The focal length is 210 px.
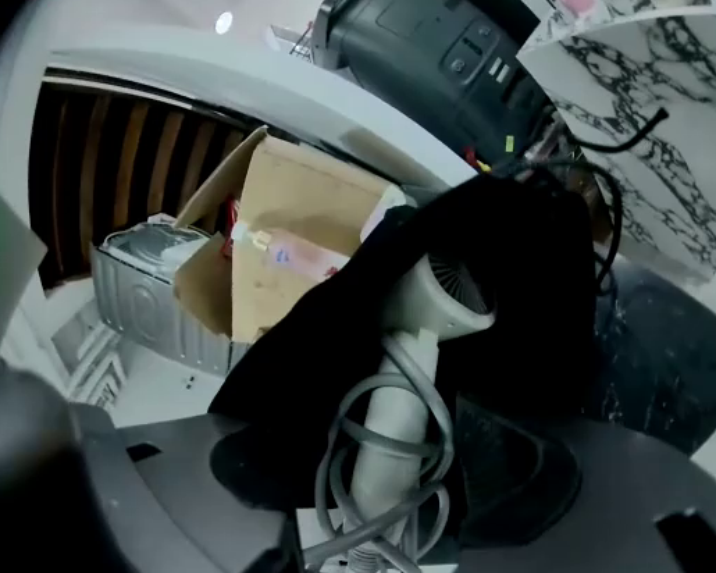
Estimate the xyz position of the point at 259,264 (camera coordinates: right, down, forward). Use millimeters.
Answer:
(-218, -47, 451)

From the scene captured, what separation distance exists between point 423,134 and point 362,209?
1.163ft

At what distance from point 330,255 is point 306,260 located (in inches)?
1.78

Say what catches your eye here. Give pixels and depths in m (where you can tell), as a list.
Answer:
- black cloth bag (545, 289)
- open brown cardboard box (296, 212): 0.403 m
- white plastic hair dryer (413, 359)

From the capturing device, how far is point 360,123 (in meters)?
0.509

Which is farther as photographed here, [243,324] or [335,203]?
[243,324]

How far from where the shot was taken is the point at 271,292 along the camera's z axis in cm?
49.8

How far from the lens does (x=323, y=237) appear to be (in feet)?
1.448

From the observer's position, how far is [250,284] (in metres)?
0.475

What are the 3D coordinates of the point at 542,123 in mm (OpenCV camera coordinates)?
(693, -662, 505)

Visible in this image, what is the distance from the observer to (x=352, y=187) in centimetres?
40.7

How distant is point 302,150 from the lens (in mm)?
362

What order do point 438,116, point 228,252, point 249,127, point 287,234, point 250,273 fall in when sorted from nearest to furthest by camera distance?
1. point 287,234
2. point 250,273
3. point 438,116
4. point 228,252
5. point 249,127

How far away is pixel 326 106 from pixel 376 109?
0.139 metres

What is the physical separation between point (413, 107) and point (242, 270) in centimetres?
78.8

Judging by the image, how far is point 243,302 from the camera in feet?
1.645

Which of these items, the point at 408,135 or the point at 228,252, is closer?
the point at 408,135

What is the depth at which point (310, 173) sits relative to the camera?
1.228ft
